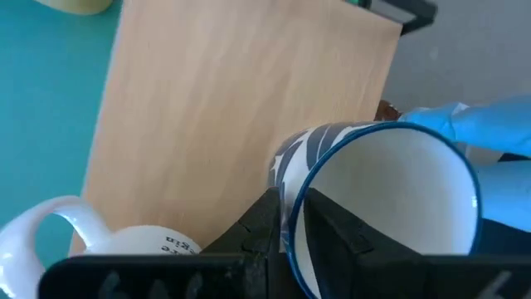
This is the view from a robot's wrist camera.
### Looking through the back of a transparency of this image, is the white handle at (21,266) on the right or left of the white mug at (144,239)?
right

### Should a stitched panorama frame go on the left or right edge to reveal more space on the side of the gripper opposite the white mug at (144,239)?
right

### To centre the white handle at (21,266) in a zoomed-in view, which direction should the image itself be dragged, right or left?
right

